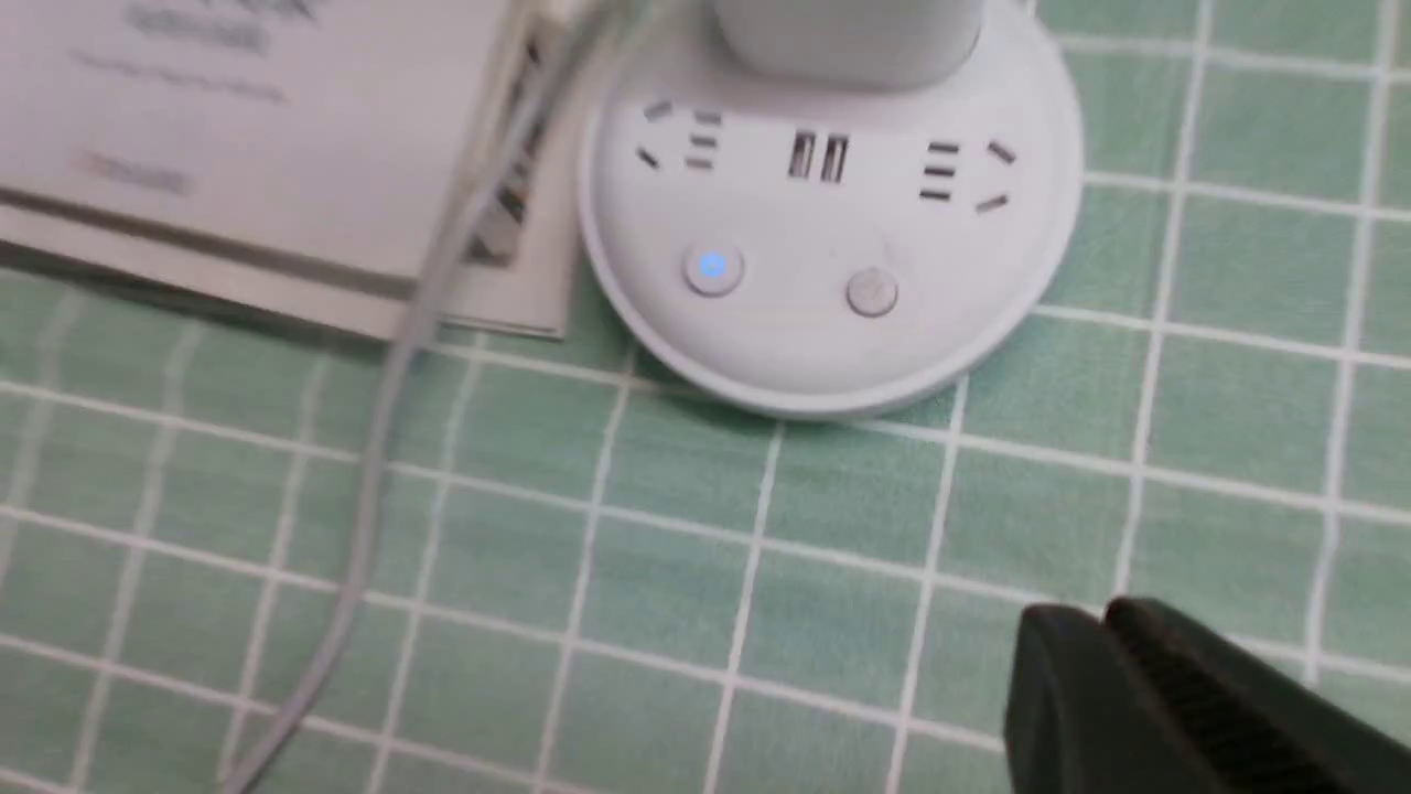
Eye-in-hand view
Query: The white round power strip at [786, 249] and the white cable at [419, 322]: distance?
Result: 4.0 inches
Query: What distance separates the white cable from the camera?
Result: 10.7 inches
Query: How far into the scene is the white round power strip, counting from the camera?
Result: 10.3 inches
